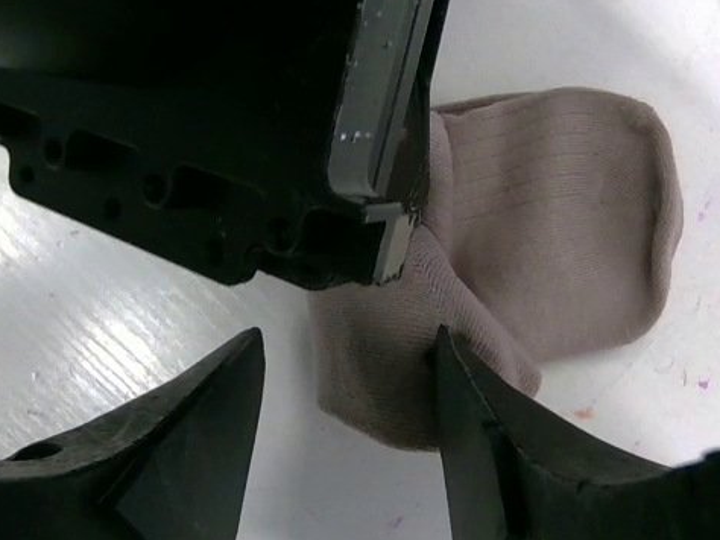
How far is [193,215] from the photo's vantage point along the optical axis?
0.083m

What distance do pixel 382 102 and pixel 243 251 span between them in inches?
1.04

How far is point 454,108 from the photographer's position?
18.6 centimetres

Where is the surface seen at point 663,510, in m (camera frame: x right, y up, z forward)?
(0.021, -0.016, 0.040)

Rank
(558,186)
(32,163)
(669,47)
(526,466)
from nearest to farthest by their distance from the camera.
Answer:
(526,466)
(32,163)
(558,186)
(669,47)

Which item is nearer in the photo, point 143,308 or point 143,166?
point 143,166

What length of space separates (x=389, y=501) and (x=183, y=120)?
0.143 meters

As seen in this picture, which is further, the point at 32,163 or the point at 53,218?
the point at 53,218

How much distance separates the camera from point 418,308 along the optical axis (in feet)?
0.501

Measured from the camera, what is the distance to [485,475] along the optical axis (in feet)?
0.275

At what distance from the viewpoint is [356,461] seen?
18.2 cm

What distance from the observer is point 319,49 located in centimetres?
6.5

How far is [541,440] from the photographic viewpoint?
8.2 cm

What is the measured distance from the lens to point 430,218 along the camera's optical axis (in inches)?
6.81

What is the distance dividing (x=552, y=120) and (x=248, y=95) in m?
0.127

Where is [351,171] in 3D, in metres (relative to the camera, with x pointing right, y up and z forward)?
(-0.001, 0.012, 0.072)

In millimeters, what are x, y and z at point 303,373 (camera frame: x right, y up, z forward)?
(-17, -31, 183)

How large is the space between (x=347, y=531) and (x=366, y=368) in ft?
0.198

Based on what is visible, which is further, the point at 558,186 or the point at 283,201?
the point at 558,186

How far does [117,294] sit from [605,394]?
6.09 inches

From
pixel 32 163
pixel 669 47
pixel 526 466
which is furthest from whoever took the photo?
pixel 669 47

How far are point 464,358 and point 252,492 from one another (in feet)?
0.302

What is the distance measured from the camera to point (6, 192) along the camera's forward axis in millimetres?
179
